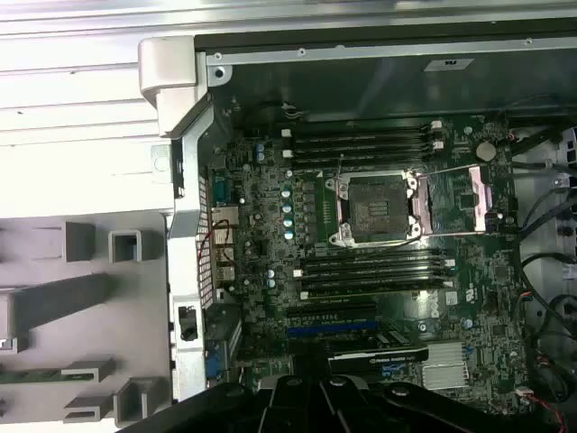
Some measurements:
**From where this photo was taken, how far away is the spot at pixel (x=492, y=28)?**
21.4 centimetres.

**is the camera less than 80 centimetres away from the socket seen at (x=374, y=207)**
Yes

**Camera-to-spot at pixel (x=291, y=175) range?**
The camera is 35.8 centimetres from the spot at pixel (x=291, y=175).

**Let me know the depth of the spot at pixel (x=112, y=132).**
The depth is 37.6 centimetres.

